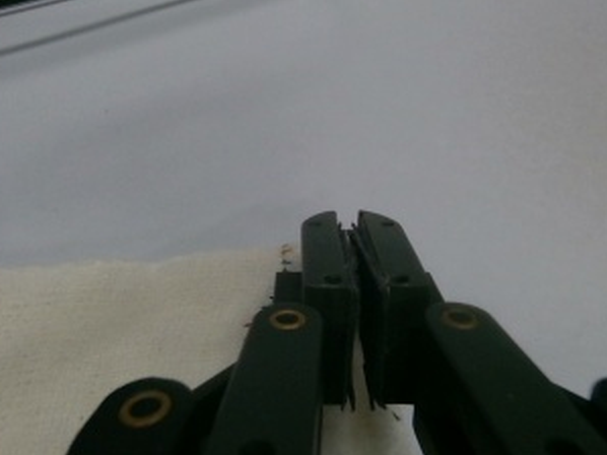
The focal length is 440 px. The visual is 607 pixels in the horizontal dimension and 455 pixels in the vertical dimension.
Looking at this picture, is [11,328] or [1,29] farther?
[1,29]

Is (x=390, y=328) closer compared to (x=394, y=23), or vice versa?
(x=390, y=328)

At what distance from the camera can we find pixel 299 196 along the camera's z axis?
0.147 m

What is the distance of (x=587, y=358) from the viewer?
0.134m

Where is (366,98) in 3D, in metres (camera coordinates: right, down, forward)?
(0.025, -0.051, 0.172)

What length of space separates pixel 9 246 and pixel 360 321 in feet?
0.341

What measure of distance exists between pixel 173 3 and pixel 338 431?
175mm

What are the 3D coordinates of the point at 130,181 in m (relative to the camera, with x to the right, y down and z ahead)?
(-0.056, -0.015, 0.141)

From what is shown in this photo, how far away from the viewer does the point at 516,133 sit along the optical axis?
174mm

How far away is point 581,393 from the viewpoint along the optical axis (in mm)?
127

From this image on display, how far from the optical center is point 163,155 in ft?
0.484

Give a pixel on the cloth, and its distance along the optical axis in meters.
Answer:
[25,336], 0.095 meters

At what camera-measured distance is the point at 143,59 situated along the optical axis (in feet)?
0.544

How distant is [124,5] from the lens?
17.8 centimetres

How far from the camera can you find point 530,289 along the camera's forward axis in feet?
0.469

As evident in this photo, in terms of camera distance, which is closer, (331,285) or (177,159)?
(331,285)

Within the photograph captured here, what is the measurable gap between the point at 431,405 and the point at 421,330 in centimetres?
1.2

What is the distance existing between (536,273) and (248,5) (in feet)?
0.513
